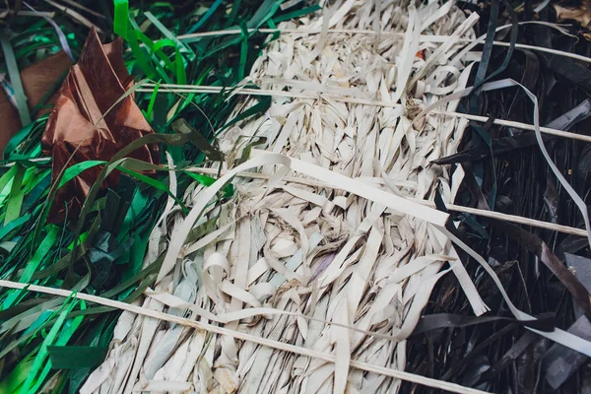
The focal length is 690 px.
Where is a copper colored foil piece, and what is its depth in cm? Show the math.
Location: (93, 123)
Edges: (69, 218), (118, 38)
Size in the image = √((118 - 69)² + (218 - 38)²) = 187 px
Real size ≈ 22.5 cm
Distance from the camera = focal length × real size / size in the image = 690 × 22.5 / 187 = 83.0 cm
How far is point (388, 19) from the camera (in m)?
0.978
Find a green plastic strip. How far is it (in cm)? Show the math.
Location: (15, 196)
Edges: (7, 224), (21, 165)
Size in the image = √((21 - 7)² + (224 - 165)²) = 61 px
Real size ≈ 7.3 cm
Distance from the camera = focal length × real size / size in the image = 690 × 7.3 / 61 = 82.6 cm
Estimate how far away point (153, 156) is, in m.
0.841
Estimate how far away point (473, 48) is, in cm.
93.6
